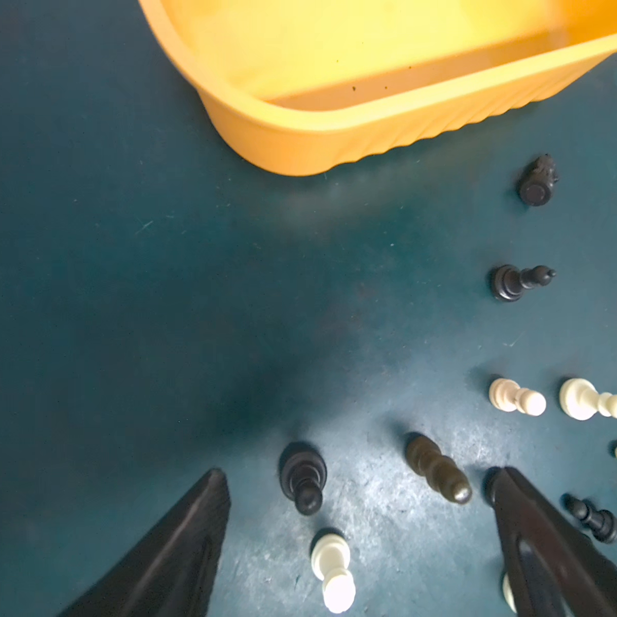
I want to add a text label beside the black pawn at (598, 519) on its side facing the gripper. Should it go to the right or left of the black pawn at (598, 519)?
left
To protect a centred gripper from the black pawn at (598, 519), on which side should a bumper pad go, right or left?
right
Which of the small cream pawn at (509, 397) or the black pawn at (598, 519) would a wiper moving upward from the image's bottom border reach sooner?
the black pawn
